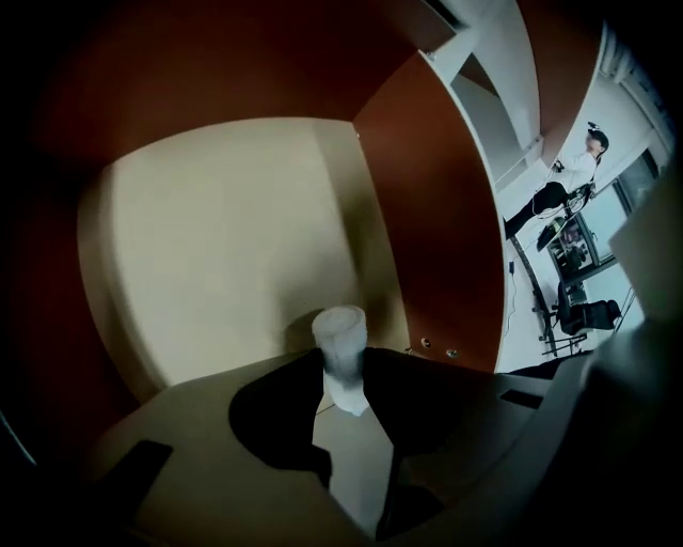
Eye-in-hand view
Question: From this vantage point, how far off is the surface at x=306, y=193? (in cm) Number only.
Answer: 13.4

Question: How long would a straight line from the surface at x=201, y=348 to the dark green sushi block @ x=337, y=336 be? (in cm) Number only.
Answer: Can't see any dark green sushi block

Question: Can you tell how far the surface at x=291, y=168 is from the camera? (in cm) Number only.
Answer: 12.7

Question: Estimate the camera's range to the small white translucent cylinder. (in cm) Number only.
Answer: 9.2

